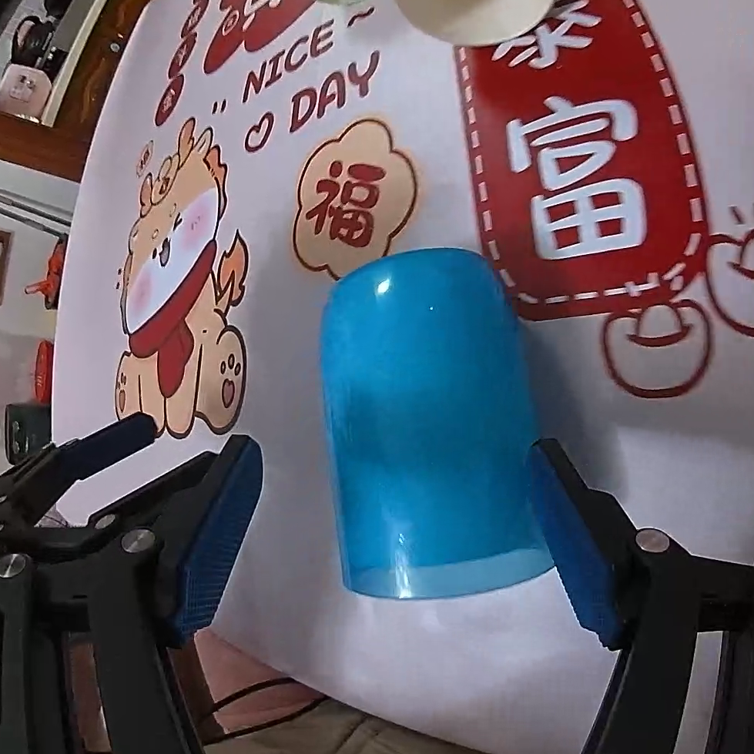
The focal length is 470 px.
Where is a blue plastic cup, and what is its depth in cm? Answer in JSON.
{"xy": [428, 417], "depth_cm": 12.3}
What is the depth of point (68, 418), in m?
0.478
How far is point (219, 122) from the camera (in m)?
0.334
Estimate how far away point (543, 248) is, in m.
0.171
